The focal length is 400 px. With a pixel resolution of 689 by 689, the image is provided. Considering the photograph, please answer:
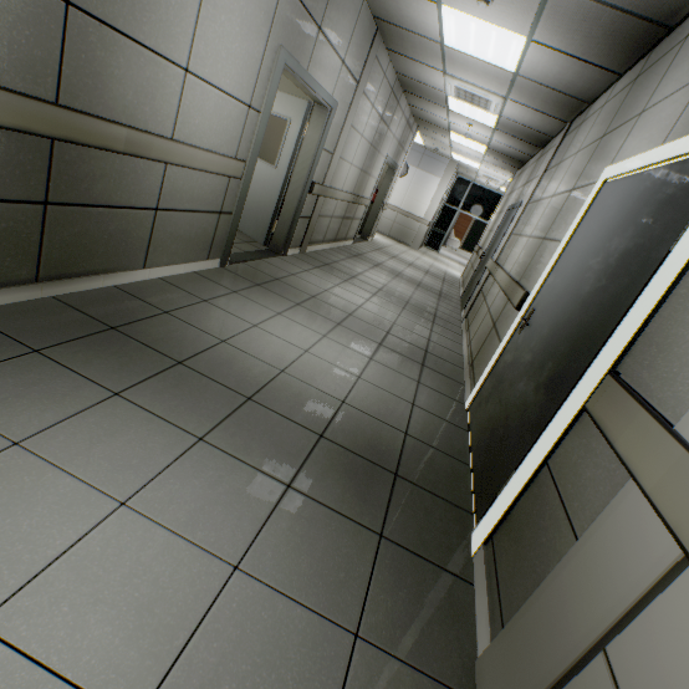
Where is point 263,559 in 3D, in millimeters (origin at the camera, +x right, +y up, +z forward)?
(-316, -838, 1561)

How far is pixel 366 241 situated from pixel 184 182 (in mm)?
8536

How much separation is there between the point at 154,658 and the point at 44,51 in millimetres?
2652

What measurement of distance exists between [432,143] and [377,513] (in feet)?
42.2

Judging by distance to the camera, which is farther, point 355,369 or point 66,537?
point 355,369

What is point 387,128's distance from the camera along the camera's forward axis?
8.25 metres

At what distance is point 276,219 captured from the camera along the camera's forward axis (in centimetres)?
589

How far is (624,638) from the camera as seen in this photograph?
0.96m

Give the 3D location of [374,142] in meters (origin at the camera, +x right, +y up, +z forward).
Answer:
(0.61, 4.00, 7.88)

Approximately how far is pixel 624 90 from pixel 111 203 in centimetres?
444

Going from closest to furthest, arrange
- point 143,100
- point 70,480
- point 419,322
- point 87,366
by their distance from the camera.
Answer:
point 70,480
point 87,366
point 143,100
point 419,322

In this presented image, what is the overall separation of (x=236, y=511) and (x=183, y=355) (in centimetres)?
127

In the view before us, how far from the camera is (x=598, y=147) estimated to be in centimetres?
350

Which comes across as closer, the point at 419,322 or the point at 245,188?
the point at 245,188

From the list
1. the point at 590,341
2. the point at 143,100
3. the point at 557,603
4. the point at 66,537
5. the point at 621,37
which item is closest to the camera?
the point at 557,603

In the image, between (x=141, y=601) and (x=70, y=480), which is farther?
(x=70, y=480)

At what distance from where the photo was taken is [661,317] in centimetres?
144

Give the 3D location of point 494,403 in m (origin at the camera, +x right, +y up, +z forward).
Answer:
(1.10, -0.43, 2.87)

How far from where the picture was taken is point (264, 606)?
55.2 inches

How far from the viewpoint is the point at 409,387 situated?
3.55 meters

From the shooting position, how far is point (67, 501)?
1480 millimetres

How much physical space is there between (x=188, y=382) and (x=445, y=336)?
4.01 m

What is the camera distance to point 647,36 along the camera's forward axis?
10.3 ft
